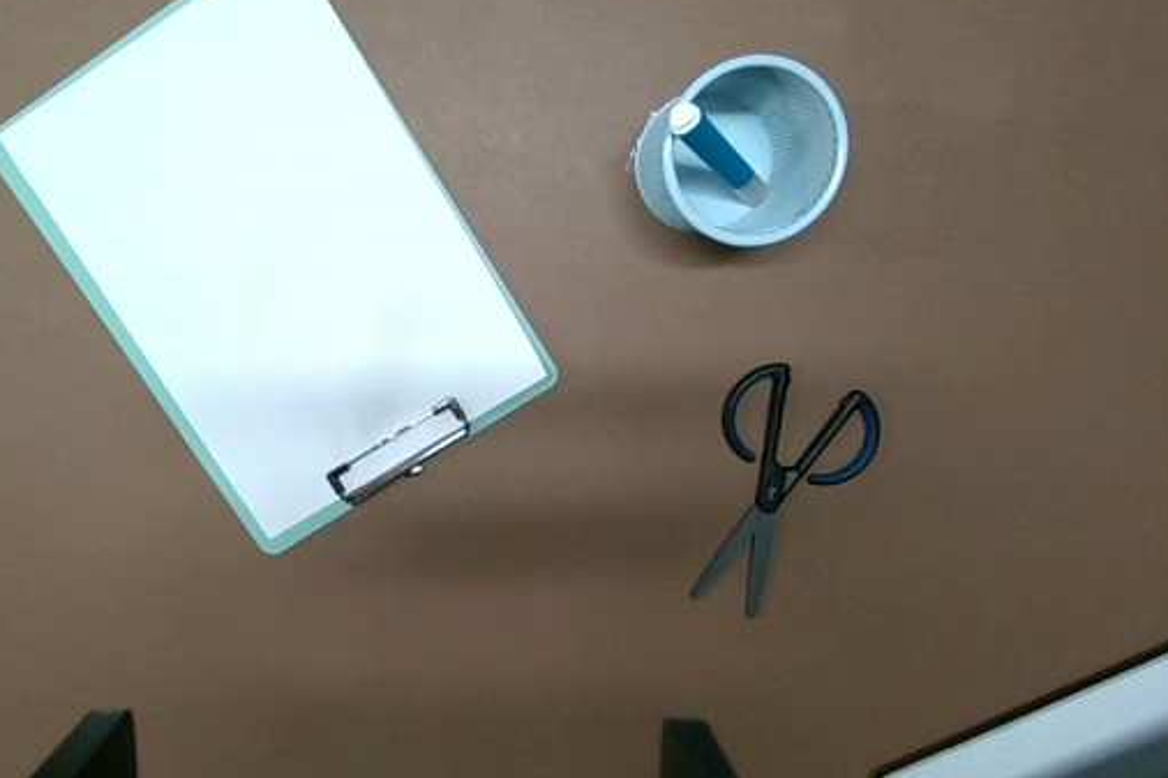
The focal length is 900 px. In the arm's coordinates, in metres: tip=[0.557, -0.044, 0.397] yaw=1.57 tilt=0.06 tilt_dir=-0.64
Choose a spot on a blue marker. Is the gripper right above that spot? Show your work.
Blue marker: pixel (693, 128)
Going straight down, the gripper lands at: (463, 409)
Error right in the picture ≈ 0.113 m
Error up in the picture ≈ 0.150 m
Picture right, in the arm's axes = (cos(yaw), sin(yaw)) = (cos(1.57), sin(1.57)) = (0.001, 1.000)
Picture up, in the arm's axes = (-sin(yaw), cos(yaw)) = (-1.000, 0.001)
Move = error right × picture right + error up × picture up = 0.113 × (0.001, 1.000) + 0.150 × (-1.000, 0.001) = (-0.150, 0.113) m
Goal = tip + move = (0.557, -0.044) + (-0.150, 0.113) = (0.407, 0.069) m
Distance to move = √((-0.150)² + 0.113²) = 0.188 m
Lined up (within 0.02 m)? 0.188 ≥ 0.02, so no
